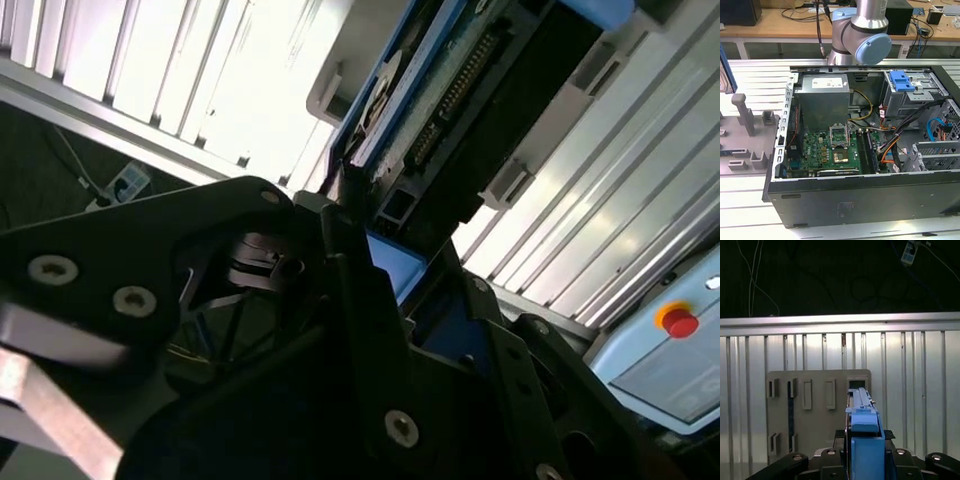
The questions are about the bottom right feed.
Input: The disk at <863, 435> — depth? Answer in centimeters. Answer in a sentence.
Output: I'd estimate 12.8 centimeters.
Input: What's the difference between how far the surface at <896, 271> is and how far the ribbed aluminium counter at <940, 390> is from the camera? Answer in centimeters. Answer in a sentence.
Output: It's 81.5 centimeters deeper.
Input: between the surface at <926, 295> and the grey fixture plate at <818, 405> which is further from camera
Answer in a sentence.
Output: The surface at <926, 295>, it's more distant.
Input: What's the z-distance of the surface at <891, 250> from the camera? Answer in centimeters. Tell me briefly.
Output: Estimated at 120.4 centimeters.
